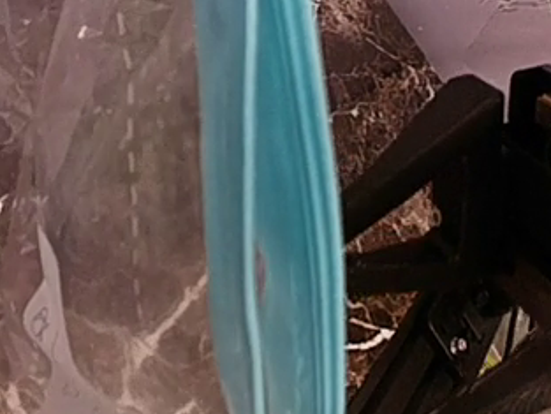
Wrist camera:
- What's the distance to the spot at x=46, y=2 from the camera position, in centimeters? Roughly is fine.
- Looking through the camera, the spot at x=46, y=2 is about 28 cm away.
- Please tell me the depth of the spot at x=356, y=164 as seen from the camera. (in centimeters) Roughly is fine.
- The z-distance from the camera to the spot at x=356, y=164 is 43 cm.
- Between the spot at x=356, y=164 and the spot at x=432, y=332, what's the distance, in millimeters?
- The segment joining the spot at x=356, y=164 and the spot at x=432, y=332 has a length of 130 mm.
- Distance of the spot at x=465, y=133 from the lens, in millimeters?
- The range from the camera to the spot at x=465, y=133 is 155 mm.
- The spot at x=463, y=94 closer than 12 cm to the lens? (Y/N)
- N.
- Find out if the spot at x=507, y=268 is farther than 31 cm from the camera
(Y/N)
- N.
